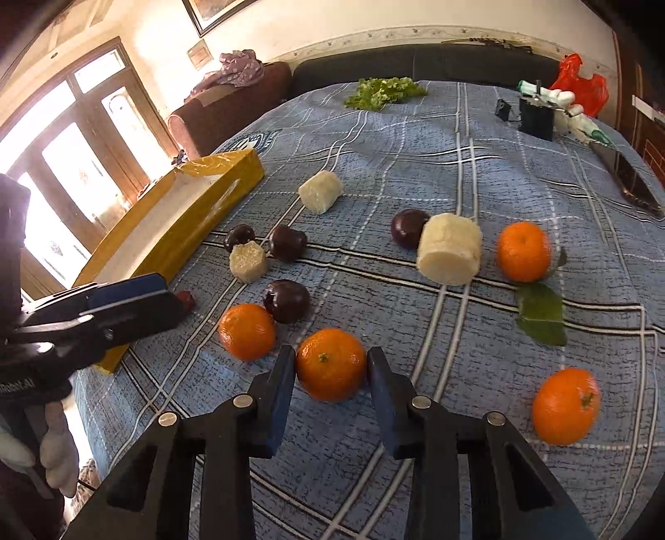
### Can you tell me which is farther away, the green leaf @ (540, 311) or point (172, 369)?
point (172, 369)

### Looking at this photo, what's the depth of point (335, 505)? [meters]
0.087 m

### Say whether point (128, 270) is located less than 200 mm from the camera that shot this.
no

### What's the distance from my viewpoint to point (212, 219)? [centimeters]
25.0 cm

